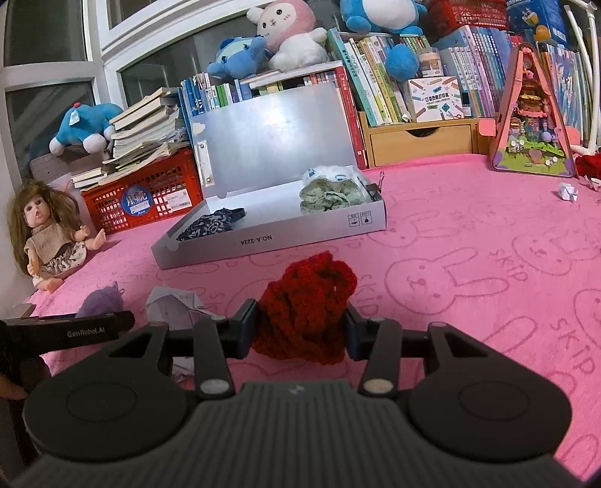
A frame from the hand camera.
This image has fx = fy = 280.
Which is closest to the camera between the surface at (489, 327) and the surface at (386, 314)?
The surface at (489, 327).
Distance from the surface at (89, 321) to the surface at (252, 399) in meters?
0.187 meters.
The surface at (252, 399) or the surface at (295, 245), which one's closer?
The surface at (252, 399).
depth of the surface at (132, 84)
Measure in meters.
0.745 meters.
